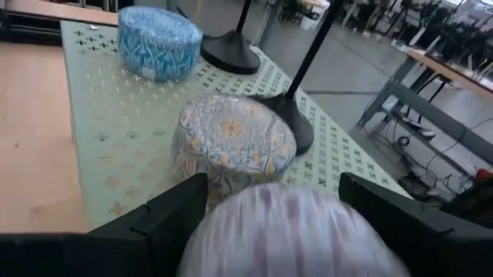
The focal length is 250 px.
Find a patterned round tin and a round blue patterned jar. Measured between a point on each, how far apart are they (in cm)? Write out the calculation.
Patterned round tin: pixel (235, 145), depth ≈ 11.7 cm
Round blue patterned jar: pixel (159, 38), depth ≈ 17.1 cm
Offset in the image plane ≈ 9.1 cm
Depth offset = 17.1 - 11.7 = 5.4 cm
Straight-line distance = sqrt(offset in the image plane^2 + depth offset^2) = sqrt(9.1^2 + 5.4^2) = 10.6 cm
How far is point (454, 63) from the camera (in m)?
2.21
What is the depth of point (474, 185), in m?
1.72
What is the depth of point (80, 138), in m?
0.13
